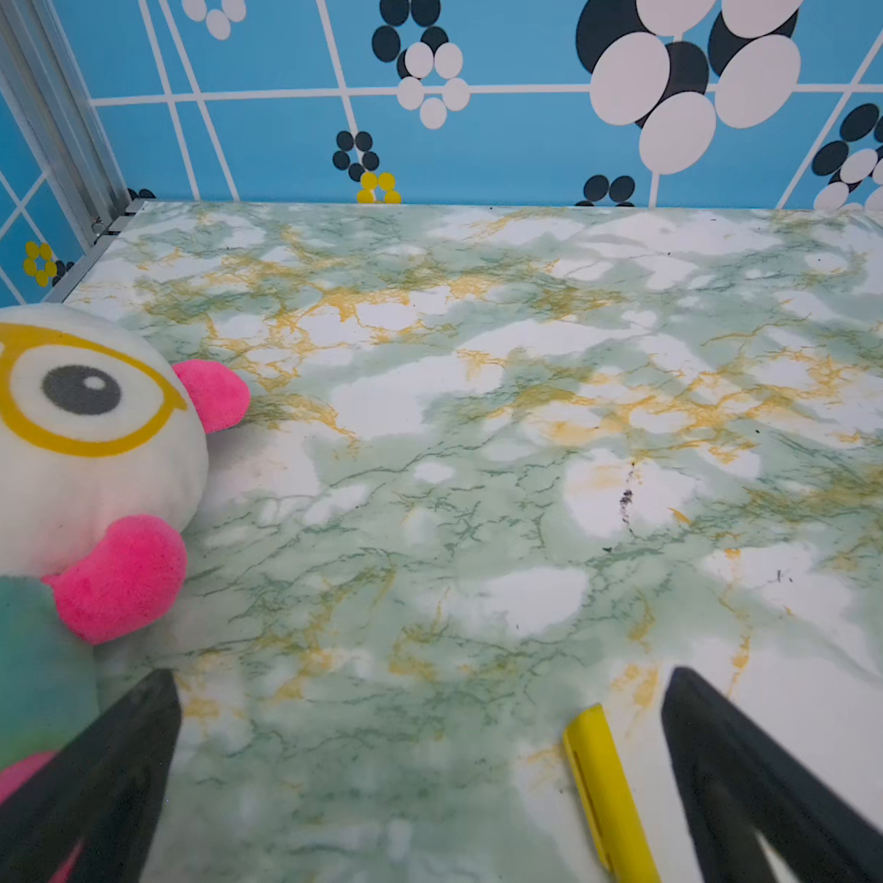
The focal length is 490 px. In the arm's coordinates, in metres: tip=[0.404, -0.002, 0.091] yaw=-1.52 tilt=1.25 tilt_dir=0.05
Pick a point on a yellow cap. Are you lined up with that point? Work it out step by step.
Yellow cap: at (619, 838)
Where the gripper would land, going straight down: (415, 785)
Offset right in the picture ~ 0.056 m
Offset up in the picture ~ -0.013 m
Picture right, in the arm's axes = (cos(yaw), sin(yaw)) = (cos(-1.52), sin(-1.52)) = (0.051, -0.999)
Picture up, in the arm's axes = (-sin(yaw), cos(yaw)) = (0.999, 0.051)
Move = offset right * picture right + offset up * picture up = 0.056 * (0.051, -0.999) + (-0.013) * (0.999, 0.051) = (-0.010, -0.057) m
Goal = tip + move = (0.404, -0.002) + (-0.010, -0.057) = (0.394, -0.059) m
Length of the move = sqrt((-0.010)**2 + (-0.057)**2) = 0.058 m
Lined up (within 0.02 m)? 0.058 >= 0.02, so no
